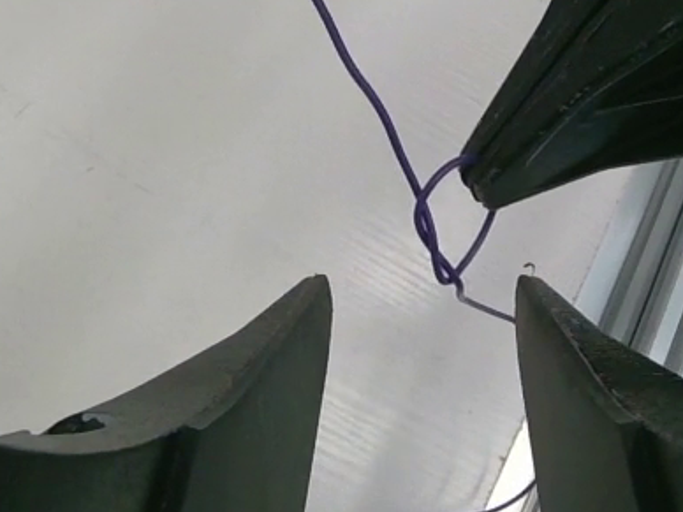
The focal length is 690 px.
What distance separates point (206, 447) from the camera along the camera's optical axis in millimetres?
73

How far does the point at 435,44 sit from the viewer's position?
355 millimetres

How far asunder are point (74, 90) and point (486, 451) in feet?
0.816

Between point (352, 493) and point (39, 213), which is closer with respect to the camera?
point (352, 493)

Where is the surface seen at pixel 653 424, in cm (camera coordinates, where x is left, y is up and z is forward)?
(-3.2, -1.8, 6.9)

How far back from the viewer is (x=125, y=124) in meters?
0.330

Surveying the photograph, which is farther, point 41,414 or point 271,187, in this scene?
point 271,187

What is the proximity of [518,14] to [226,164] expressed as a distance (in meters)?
0.179

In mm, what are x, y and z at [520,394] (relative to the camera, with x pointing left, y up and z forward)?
(-79, -61, 302)

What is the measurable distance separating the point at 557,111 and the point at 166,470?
0.320ft

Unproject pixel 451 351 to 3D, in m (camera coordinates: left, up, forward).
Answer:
(-0.049, -0.042, 0.306)

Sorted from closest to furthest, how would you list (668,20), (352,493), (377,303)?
(668,20), (352,493), (377,303)

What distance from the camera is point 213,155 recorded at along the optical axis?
328 millimetres

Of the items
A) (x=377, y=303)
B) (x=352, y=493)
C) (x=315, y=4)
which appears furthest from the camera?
(x=315, y=4)

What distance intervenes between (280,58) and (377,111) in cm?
5.5

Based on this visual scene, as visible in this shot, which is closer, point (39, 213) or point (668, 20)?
point (668, 20)

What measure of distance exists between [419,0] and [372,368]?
0.648 feet

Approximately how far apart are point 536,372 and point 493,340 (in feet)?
0.633

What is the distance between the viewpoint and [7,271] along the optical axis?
1.005 ft

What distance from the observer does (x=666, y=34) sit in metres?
0.105

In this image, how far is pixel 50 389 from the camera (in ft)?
0.961

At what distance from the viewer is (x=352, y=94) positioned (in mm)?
343

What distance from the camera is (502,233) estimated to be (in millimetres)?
325
